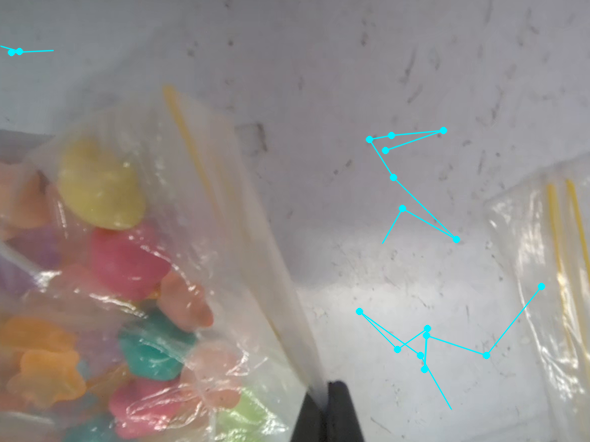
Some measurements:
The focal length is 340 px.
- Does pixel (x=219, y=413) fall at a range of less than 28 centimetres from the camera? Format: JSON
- {"estimate": true}
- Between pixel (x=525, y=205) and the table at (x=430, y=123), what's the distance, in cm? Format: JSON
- {"estimate_cm": 4.4}
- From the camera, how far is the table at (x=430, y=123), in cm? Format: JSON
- {"estimate_cm": 9.9}
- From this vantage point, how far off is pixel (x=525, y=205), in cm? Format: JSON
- {"estimate_cm": 10.7}
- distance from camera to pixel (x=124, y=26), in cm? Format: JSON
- {"estimate_cm": 9.5}
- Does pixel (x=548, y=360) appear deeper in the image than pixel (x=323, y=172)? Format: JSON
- {"estimate": true}
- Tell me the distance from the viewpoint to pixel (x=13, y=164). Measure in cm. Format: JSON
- {"estimate_cm": 10.9}
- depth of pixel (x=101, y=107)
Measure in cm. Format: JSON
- {"estimate_cm": 10.2}
